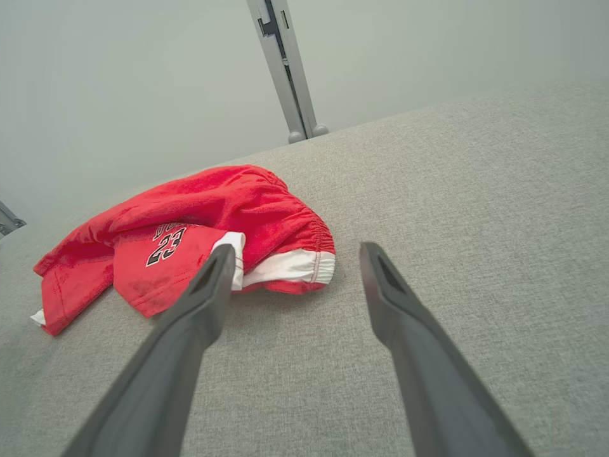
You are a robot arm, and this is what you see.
Operator: The garment at (209, 203) closer than 200 mm to the lens?
Robot: Nope
Operator: What's the range from the camera to the point at (571, 384), in millimeters?
Robot: 165 mm
Operator: Could you tell me how far apart the point at (254, 188) and the garment at (209, 203) really are, in millimeters?
Robot: 37 mm
